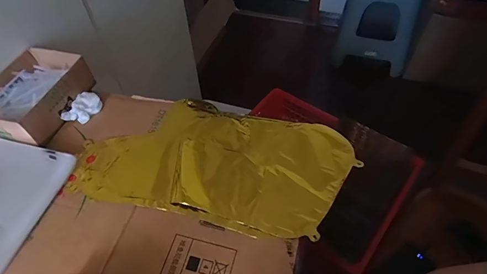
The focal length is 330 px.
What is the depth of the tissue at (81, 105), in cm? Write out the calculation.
Opposite edges: (92, 92), (66, 121)
Actual span ~ 7.2 cm
Apparent span = sqrt((92 - 66)**2 + (121 - 92)**2) = 39 px
Depth = focal length * actual span / apparent span = 330 * 7.2 / 39 = 60.9 cm
